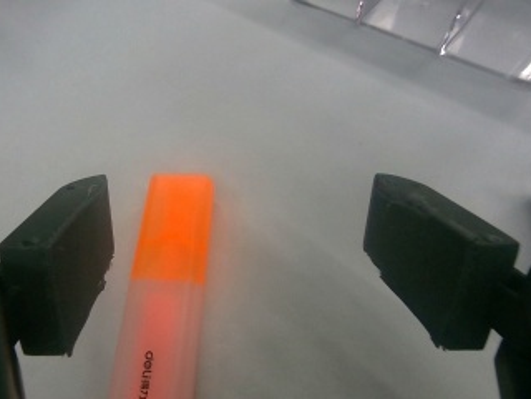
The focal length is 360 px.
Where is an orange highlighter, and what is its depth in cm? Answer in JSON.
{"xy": [153, 374], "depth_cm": 10.3}
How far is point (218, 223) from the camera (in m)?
0.137
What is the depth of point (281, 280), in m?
0.125
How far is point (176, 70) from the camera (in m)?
0.180
